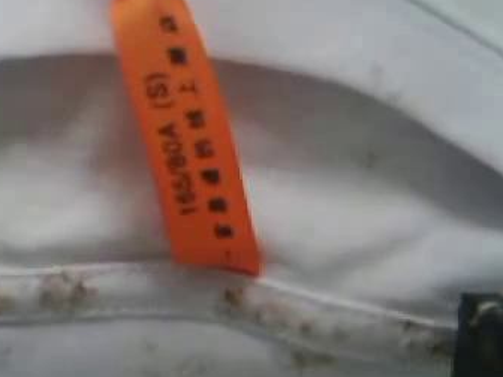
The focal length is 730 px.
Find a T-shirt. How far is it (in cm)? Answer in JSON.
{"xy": [418, 3], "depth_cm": 12.5}
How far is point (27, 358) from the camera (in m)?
0.127
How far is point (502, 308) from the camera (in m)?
0.107
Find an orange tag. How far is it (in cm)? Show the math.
Position in the image: (168, 72)
Endpoints: (144, 139), (228, 116)
Span in pixels = √((228 − 144)² + (139 − 116)²) = 87 px
Real span ≈ 1.3 cm
Depth = focal length × real span ÷ span in pixels = 730 × 1.3 ÷ 87 = 10.9 cm
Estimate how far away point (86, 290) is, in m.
0.125
